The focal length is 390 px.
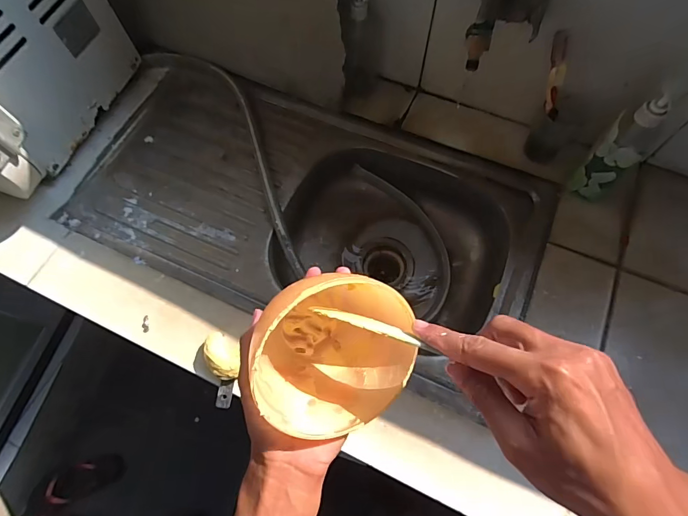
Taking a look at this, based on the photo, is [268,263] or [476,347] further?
[268,263]

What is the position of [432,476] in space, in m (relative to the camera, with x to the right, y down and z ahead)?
(0.111, 0.274, 0.489)

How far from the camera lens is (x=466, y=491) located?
48.0cm

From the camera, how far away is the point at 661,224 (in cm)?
62.9

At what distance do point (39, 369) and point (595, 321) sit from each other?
4.792ft

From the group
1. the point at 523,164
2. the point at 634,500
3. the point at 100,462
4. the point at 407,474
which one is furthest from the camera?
the point at 100,462

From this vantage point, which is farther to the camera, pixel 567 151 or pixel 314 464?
pixel 567 151

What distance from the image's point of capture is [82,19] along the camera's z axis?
1.989 ft

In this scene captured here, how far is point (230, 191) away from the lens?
65.5 cm

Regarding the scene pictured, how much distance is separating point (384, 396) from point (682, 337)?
509 mm

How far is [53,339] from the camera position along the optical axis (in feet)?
3.982

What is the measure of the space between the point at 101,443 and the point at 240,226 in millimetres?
1129

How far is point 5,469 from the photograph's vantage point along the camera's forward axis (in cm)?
114.1

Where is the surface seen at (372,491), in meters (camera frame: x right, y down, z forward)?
(0.055, 0.446, 0.743)

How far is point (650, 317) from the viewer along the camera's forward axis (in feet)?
1.891

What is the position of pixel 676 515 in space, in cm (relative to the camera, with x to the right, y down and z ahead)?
(16.3, 12.6, 19.1)

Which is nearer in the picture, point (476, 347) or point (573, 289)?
point (476, 347)

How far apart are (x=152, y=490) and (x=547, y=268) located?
1355mm

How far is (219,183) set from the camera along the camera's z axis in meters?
0.663

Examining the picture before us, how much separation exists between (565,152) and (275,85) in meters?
0.515

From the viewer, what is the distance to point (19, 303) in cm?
109.8

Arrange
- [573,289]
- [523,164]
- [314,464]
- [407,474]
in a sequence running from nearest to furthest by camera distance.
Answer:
[314,464], [407,474], [573,289], [523,164]

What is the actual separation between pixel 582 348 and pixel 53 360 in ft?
4.845
